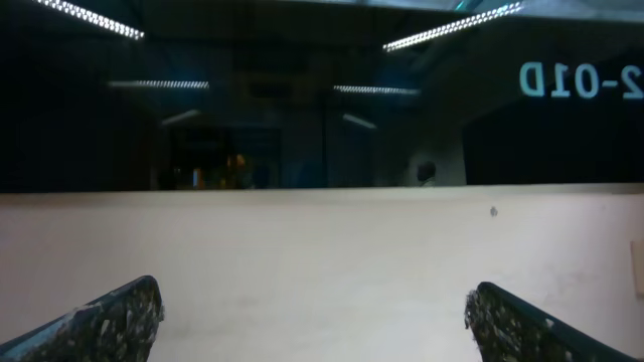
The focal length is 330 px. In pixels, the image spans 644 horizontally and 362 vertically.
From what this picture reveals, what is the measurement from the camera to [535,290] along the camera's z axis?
0.71 m

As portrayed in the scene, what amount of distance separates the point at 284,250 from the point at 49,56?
585mm

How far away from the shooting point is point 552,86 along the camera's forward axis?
77.3cm

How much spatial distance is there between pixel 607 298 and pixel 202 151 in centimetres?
94.2

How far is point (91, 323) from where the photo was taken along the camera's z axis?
66 mm

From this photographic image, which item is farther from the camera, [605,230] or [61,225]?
[605,230]

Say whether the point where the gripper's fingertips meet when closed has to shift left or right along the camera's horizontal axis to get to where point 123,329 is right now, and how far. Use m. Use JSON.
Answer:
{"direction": "left", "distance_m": 0.046}

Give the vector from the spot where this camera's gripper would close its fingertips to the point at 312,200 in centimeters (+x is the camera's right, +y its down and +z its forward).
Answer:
(-2.1, 0.5, 57.1)

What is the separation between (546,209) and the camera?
0.73 m

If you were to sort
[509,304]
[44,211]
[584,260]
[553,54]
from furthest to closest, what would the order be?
[553,54]
[584,260]
[44,211]
[509,304]

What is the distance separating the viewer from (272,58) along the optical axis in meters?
0.68

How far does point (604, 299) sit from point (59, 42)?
126.3cm

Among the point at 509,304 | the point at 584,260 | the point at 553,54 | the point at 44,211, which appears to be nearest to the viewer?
the point at 509,304

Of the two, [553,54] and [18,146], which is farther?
[553,54]

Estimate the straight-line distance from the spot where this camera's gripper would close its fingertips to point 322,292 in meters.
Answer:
0.58

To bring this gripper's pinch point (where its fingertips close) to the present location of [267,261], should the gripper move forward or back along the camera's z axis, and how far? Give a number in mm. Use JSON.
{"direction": "forward", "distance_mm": 548}

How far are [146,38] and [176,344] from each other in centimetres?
59.2

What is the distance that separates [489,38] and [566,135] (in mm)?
291

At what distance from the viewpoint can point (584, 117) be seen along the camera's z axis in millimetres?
776

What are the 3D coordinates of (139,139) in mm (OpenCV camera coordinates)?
(-359, -82, 635)

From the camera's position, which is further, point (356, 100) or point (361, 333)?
point (356, 100)

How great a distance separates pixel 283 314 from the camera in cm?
63.7

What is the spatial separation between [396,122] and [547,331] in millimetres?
671

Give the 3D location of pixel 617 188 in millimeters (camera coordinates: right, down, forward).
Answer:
(691, 17, 758)

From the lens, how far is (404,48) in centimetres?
72.3

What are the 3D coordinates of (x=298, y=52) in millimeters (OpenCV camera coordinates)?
(-52, -272, 689)

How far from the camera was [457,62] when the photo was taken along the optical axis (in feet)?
2.43
